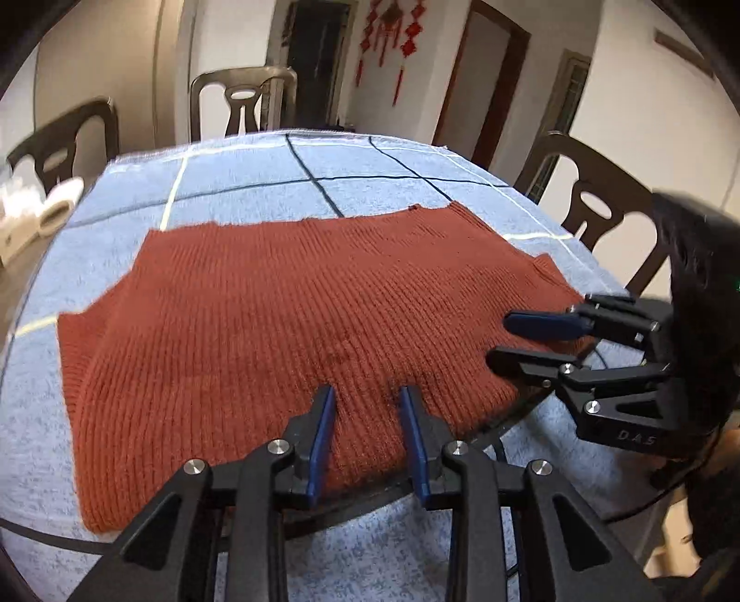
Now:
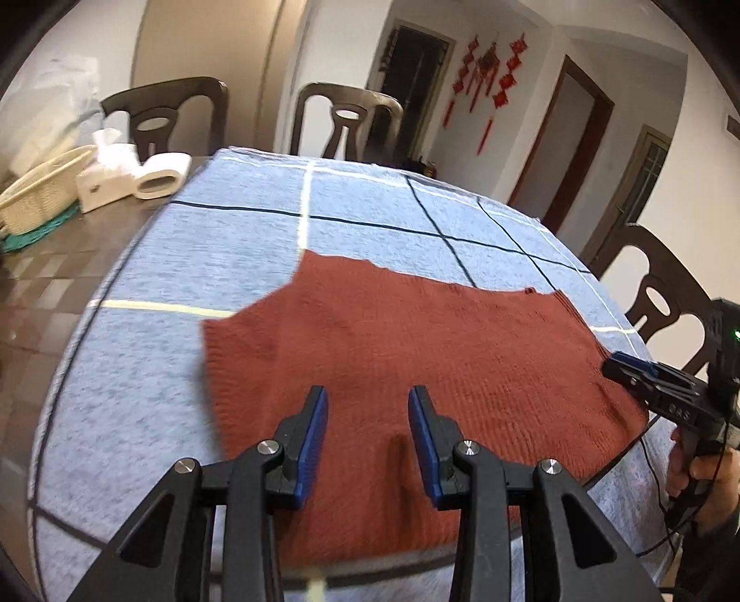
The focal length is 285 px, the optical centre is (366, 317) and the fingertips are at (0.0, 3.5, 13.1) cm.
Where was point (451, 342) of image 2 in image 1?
[299, 277]
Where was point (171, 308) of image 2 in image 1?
[54, 319]
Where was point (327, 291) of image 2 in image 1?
[162, 262]
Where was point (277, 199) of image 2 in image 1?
[151, 193]
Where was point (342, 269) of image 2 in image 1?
[183, 237]
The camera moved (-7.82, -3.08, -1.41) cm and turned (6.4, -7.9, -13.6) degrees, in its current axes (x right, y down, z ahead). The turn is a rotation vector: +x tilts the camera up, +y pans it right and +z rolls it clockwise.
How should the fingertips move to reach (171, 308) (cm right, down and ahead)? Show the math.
Same point in image 1: (54, 319)
Lens distortion: too large to triangulate
Depth ≈ 16.1 cm
Right of the camera ≈ -13.2 cm
Down from the camera ≈ -0.7 cm
From the fingertips = (right, down, depth) - fingertips = (-13.2, -0.7, 16.1) - (0.0, 3.5, 13.1) = (-13.2, -4.2, 3.0) cm
Is that point where the fingertips would close? no
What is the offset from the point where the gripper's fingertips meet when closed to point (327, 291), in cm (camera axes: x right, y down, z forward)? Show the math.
Same point in image 1: (162, 262)
Lens distortion: too large to triangulate
Depth ≈ 19.2 cm
Right of the camera = (x - centre x) × depth / focal length = (327 - 366) × 19.2 / 285 = -2.6 cm
Down from the camera = (y - centre y) × depth / focal length = (291 - 317) × 19.2 / 285 = -1.8 cm
From the fingertips = (right, down, depth) - fingertips = (-2.6, -1.8, 19.2) - (0.0, 3.5, 13.1) = (-2.6, -5.3, 6.1) cm
Is that point where the fingertips would close? no
